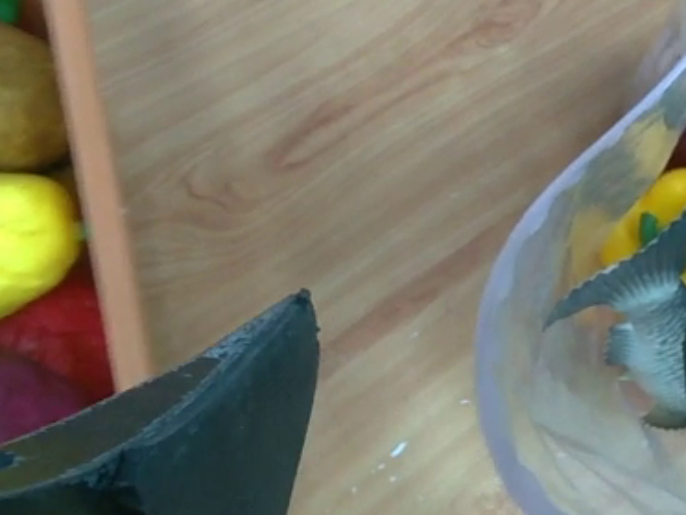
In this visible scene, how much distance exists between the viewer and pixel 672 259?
236mm

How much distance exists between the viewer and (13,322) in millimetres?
280

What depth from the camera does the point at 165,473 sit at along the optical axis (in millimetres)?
87

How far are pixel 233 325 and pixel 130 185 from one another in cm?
8.2

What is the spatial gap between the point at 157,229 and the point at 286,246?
0.194ft

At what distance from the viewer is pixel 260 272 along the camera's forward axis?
0.396 m

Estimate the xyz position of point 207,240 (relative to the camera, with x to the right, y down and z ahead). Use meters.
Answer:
(-0.062, -0.008, 0.398)

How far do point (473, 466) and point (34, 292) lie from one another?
0.706 ft

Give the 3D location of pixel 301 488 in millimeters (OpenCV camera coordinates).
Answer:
(-17, 104, 377)

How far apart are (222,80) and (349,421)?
0.180m

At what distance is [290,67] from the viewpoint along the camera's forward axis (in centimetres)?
41.8

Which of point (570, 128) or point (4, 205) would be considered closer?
point (4, 205)

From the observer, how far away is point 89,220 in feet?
0.738

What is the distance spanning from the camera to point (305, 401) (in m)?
0.146

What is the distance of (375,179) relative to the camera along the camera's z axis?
40.8cm

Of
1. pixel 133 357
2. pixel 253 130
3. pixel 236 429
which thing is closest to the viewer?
pixel 236 429

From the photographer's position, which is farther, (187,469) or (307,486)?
(307,486)

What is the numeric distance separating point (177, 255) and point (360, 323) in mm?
91

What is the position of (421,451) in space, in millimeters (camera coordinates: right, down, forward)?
(38, 92, 383)

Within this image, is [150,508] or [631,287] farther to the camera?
[631,287]

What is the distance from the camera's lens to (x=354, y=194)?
0.406 meters

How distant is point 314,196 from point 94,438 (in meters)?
0.320

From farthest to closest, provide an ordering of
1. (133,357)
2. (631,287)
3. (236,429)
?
(631,287), (133,357), (236,429)
